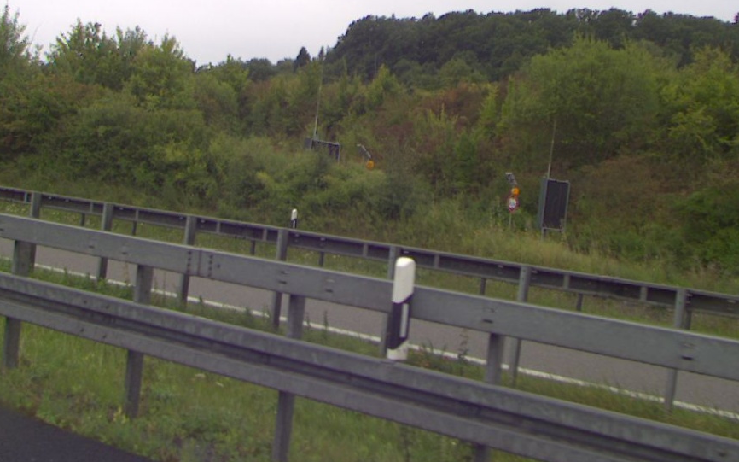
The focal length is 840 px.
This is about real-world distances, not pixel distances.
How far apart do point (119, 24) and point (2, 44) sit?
625 centimetres

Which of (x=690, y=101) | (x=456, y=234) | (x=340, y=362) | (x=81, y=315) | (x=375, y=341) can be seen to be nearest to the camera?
(x=81, y=315)

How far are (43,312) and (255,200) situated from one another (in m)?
19.9

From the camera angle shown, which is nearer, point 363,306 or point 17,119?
point 363,306

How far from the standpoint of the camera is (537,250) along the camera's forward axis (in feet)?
68.8

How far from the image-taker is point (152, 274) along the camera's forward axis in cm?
598

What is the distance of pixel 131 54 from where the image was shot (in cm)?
3551

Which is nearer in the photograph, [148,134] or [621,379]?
[621,379]

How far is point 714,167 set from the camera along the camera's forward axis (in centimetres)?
4747

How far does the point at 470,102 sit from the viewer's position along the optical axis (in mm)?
67291

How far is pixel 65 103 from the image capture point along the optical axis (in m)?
30.5

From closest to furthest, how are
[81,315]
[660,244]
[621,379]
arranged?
[81,315]
[621,379]
[660,244]

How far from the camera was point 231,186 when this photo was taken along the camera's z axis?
85.5 feet

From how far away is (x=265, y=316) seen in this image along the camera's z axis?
10225 millimetres

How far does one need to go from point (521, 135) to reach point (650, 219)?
13.0 metres

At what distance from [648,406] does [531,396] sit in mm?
964

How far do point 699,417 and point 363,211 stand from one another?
16.8 m

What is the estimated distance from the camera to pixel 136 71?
117 feet

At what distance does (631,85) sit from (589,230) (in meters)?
11.7

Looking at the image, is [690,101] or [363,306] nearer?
[363,306]

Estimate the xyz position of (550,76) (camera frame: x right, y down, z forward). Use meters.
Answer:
(11.10, -9.21, 53.09)

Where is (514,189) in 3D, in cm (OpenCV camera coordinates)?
(710, -203, 4264)

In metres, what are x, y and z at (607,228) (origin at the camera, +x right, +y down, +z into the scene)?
(12.04, -0.12, 44.45)
